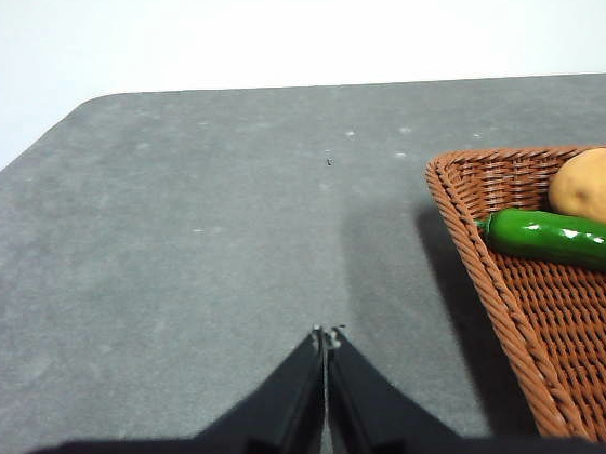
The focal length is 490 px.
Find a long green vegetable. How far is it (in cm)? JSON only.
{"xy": [529, 234], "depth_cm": 32.5}
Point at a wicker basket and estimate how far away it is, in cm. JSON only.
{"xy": [580, 331], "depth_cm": 28.1}
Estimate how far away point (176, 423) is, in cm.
25.3
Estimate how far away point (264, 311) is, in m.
0.321
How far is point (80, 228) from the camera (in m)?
0.414
